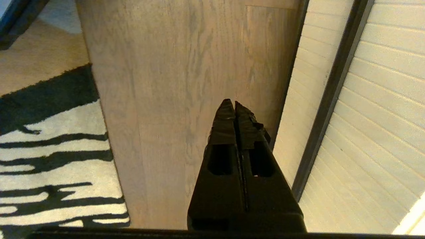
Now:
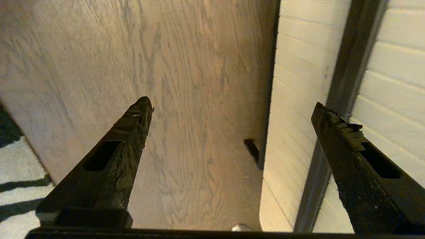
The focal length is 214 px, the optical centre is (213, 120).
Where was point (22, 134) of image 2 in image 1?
[99, 97]
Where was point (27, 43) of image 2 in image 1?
[121, 32]
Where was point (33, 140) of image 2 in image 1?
[104, 103]
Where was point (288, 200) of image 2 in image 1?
[290, 167]
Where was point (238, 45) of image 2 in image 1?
[266, 52]
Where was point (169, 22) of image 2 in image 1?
[219, 29]
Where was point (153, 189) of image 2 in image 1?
[181, 158]
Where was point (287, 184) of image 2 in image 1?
[292, 155]
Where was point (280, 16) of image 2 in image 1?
[301, 35]
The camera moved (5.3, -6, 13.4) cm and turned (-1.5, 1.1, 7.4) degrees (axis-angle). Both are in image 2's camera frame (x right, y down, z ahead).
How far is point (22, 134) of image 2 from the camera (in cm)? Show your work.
Match in image 1: (99, 97)
Lens distortion: small
Corrected for the turn = (99, 97) rotated by (1.5, -1.1, -7.4) degrees = (91, 106)
Parallax in x = 91 - 22 = 69 px
Pixels from centre = 91 - 213 = -122 px
Depth = (focal length * move right - pixels from centre * move ahead) / parallax = (214 * 5.3 - (-122) * 13.4) / 69 = (1134.2 - (-1634.8)) / 69 = 2769 / 69 = 40.1 cm
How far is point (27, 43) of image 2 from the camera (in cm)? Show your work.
Match in image 1: (121, 32)
Lens distortion: small
Corrected for the turn = (121, 32) rotated by (1.5, -1.1, -7.4) degrees = (104, 38)
Parallax in x = 104 - 27 = 77 px
Pixels from centre = 104 - 213 = -109 px
Depth = (focal length * move right - pixels from centre * move ahead) / parallax = (214 * 5.3 - (-109) * 13.4) / 77 = (1134.2 - (-1460.6)) / 77 = 2594.8 / 77 = 33.7 cm
